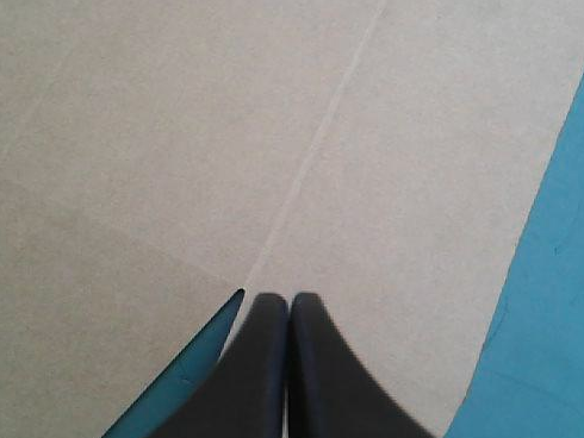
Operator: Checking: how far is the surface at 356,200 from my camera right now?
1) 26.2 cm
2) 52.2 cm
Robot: 1) 26.2 cm
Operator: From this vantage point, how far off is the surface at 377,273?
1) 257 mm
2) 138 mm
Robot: 1) 257 mm
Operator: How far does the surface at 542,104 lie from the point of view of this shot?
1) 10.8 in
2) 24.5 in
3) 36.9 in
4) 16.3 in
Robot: 1) 10.8 in
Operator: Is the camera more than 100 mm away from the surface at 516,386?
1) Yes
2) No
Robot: 1) Yes
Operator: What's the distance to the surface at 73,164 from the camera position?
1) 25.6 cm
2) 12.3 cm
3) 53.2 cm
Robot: 1) 25.6 cm
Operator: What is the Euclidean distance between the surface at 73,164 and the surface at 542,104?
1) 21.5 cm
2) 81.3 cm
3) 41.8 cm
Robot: 1) 21.5 cm
